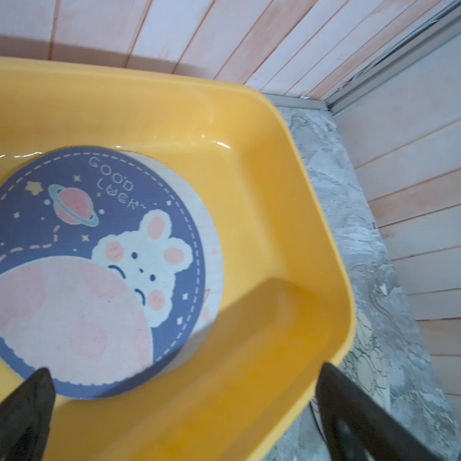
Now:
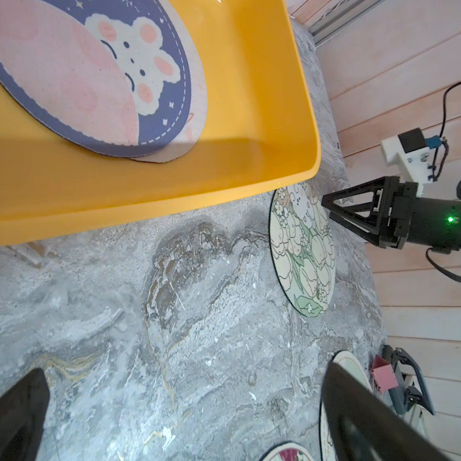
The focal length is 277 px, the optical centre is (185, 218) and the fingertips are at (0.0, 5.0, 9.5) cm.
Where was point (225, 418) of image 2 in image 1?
out of view
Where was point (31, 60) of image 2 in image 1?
[40, 330]
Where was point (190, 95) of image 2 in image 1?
[205, 271]
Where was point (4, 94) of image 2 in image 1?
[17, 380]
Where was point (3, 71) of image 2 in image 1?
[13, 356]
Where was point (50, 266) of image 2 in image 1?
out of view
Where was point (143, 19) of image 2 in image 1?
[149, 214]
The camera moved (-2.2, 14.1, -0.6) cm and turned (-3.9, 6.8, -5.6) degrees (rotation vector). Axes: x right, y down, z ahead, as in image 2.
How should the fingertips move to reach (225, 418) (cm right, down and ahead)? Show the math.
Match in image 1: out of view, so can't triangulate
Depth by eye ≈ 23.9 cm
Right of the camera ≈ 3.5 cm
Down from the camera ≈ 16.1 cm
From the fingertips = (right, down, depth) − fingertips = (3.5, 16.1, 23.9) − (0.0, 5.0, 9.5) = (3.5, 11.1, 14.4) cm
Between the fingers? no
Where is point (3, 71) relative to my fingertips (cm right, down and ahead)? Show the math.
Match in image 1: (13, 356)
Lens distortion: small
With the camera's turn undone = (13, 356) rotated by (3.9, -6.8, 5.6) degrees = (-43, 324)
Disparity in y = 324 − 71 = 253 px
Pixels from centre = 324 − 218 = 106 px
Depth = (focal length × move down − pixels from centre × move ahead) / disparity = (277 × 14.1 − 106 × (-0.6)) / 253 = (3905.7 − (-63.6)) / 253 = 3969.3 / 253 = 15.7 cm
Right of the camera ≈ -10.4 cm
Down from the camera ≈ -7.8 cm
From the fingertips = (right, down, depth) − fingertips = (-10.4, -7.8, 15.7) − (0.0, 5.0, 9.5) = (-10.4, -12.8, 6.2) cm
Between the fingers? no
